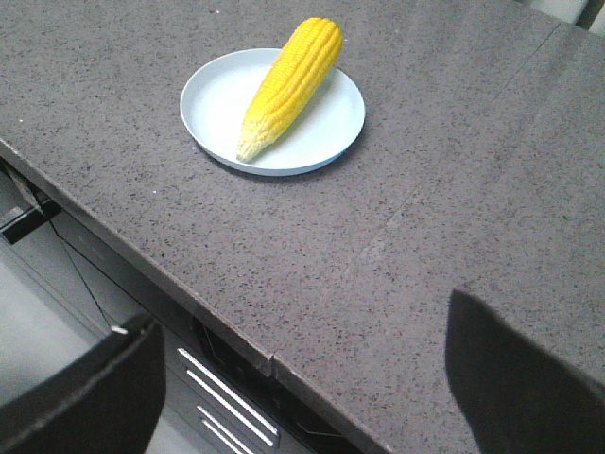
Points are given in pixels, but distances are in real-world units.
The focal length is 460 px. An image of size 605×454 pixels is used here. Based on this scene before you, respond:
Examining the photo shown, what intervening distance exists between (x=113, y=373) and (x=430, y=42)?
588 millimetres

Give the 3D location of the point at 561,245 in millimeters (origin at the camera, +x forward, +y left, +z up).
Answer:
(408, -228, -26)

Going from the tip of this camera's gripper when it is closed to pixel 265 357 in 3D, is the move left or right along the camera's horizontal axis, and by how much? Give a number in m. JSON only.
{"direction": "left", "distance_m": 0.028}

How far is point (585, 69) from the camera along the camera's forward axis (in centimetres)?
57.3

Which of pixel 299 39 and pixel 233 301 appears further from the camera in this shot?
pixel 299 39

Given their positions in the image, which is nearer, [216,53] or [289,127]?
[289,127]

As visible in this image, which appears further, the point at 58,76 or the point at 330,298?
the point at 58,76

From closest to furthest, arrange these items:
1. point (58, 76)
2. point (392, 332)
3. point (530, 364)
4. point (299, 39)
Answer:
point (530, 364) < point (392, 332) < point (299, 39) < point (58, 76)

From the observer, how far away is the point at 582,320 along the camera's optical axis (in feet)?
1.199

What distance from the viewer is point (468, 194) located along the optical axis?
436 millimetres

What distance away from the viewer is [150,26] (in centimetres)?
56.2

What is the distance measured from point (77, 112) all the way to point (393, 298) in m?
0.353

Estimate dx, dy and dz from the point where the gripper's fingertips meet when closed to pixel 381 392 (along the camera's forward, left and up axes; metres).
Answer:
(0.206, -0.053, -0.089)

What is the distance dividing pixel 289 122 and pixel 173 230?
0.150 m

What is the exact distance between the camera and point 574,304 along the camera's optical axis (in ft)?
1.227

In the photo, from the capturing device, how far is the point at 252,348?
33.9 cm

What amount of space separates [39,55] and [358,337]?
1.492 ft

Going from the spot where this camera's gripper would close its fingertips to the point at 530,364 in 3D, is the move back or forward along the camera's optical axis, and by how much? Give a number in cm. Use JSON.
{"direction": "back", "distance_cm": 3.3}

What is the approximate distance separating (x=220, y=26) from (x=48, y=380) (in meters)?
0.556

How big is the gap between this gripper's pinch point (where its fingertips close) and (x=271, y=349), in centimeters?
22.9

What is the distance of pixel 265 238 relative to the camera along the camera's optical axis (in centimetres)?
39.1

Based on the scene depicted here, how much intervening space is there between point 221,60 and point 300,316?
301 mm

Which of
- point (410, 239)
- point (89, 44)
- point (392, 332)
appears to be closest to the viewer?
point (392, 332)

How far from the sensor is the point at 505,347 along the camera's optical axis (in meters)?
0.090

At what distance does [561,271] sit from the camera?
0.391m

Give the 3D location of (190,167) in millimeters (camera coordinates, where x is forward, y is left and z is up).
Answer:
(433, 101, 45)

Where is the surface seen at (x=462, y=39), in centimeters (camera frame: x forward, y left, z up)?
(59.4, -20.6, 22.3)
